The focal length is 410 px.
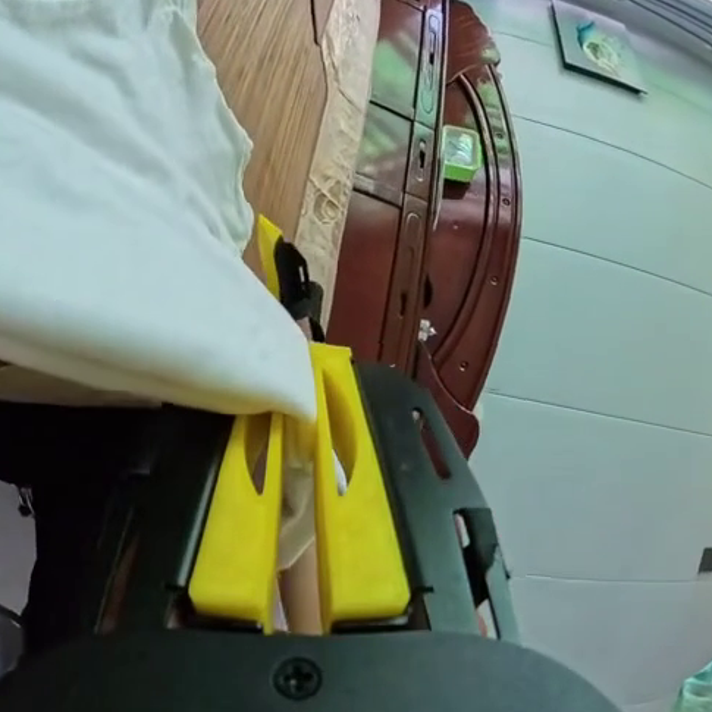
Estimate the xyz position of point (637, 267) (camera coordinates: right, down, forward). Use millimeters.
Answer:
(1557, -475, 1990)

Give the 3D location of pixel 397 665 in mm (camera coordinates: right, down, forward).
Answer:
(7, 43, 48)

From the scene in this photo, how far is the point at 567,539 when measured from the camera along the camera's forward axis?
5.823 feet

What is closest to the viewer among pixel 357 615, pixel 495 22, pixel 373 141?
pixel 357 615

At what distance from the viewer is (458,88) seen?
1980 mm

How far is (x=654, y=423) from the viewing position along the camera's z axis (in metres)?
1.856

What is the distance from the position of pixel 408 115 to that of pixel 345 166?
0.532 meters

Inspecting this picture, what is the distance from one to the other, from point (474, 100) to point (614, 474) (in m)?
2.048

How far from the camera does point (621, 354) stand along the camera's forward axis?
1.913m

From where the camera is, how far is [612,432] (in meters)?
1.852

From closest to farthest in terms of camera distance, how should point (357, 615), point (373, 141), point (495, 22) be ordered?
1. point (357, 615)
2. point (373, 141)
3. point (495, 22)

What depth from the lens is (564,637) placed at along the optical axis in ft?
5.564

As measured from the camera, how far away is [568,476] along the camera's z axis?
5.983 feet

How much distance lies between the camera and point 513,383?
189.3 centimetres

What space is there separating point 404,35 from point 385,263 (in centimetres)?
131.1

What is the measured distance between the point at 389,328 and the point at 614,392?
126.2 centimetres

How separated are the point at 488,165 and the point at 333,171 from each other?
3.160 ft

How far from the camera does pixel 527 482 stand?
1822mm

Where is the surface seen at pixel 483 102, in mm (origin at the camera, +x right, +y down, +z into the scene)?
(733, -1373, 1997)

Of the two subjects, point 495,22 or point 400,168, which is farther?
point 495,22

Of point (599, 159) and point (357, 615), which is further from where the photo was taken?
point (599, 159)

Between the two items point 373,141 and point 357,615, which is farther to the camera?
point 373,141

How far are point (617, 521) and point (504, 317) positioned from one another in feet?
3.903
